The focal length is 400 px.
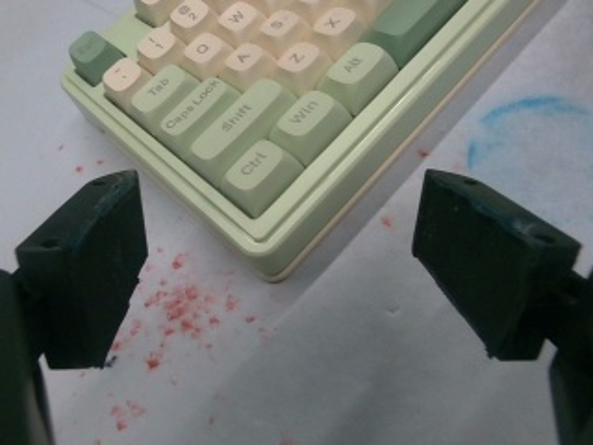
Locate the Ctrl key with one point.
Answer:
(262, 177)

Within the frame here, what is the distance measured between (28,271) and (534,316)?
98 mm

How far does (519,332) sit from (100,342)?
0.087 meters

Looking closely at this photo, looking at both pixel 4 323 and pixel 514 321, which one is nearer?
pixel 4 323

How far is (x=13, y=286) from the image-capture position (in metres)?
0.068

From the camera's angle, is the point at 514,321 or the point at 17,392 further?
the point at 514,321

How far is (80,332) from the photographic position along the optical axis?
0.076 metres

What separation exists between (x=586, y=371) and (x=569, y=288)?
0.016 metres

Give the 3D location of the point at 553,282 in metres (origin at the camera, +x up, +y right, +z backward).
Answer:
(-0.012, 0.049, -0.081)

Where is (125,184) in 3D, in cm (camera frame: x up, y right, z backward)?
(1.0, -4.4, -9.8)

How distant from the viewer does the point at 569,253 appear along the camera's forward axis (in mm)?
80

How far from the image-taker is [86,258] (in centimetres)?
7.6

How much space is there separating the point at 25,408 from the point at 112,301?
4.3 cm

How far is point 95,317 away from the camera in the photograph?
0.262 feet

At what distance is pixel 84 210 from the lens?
8.4 cm

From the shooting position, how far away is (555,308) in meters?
0.084

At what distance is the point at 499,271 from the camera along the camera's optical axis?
0.089 meters

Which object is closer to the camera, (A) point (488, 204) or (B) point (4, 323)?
(B) point (4, 323)
